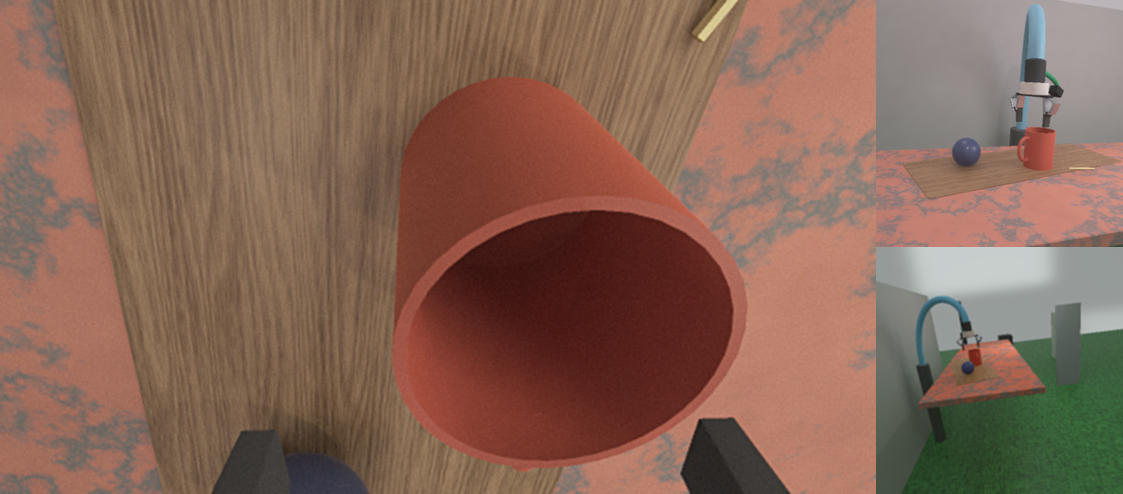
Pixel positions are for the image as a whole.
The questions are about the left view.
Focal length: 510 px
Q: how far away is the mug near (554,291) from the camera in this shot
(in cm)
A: 19.4 cm.
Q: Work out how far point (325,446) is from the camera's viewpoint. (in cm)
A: 27.5 cm.
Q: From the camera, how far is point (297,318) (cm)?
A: 23.0 cm.
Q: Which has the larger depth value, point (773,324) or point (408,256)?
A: Point (773,324).
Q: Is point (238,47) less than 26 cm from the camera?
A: Yes.
